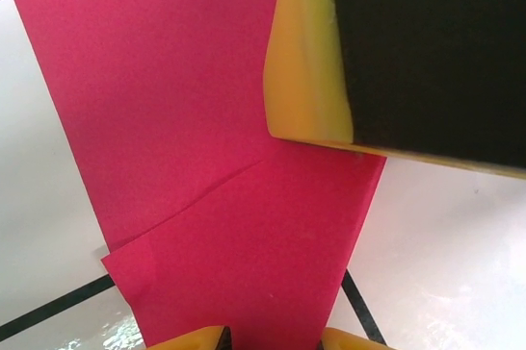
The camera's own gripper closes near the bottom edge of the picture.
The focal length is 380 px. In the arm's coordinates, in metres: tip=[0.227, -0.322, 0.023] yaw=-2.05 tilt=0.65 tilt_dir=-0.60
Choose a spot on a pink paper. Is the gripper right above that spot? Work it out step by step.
Pink paper: pixel (252, 261)
Where the gripper would land: (267, 339)
Gap right in the picture ≈ -0.004 m
Gap up in the picture ≈ 0.021 m
Picture right, in the arm's axes = (cos(yaw), sin(yaw)) = (cos(-2.05), sin(-2.05)) = (-0.461, -0.887)
Picture up, in the arm's axes = (-sin(yaw), cos(yaw)) = (0.887, -0.461)
Move = gap right × picture right + gap up × picture up = -0.004 × (-0.461, -0.887) + 0.021 × (0.887, -0.461) = (0.020, -0.006) m
New position = tip + move = (0.227, -0.322) + (0.020, -0.006) = (0.247, -0.328) m
Length of the move = √(0.020² + (-0.006)²) = 0.021 m
Lined up (within 0.02 m)? 0.021 ≥ 0.02, so no
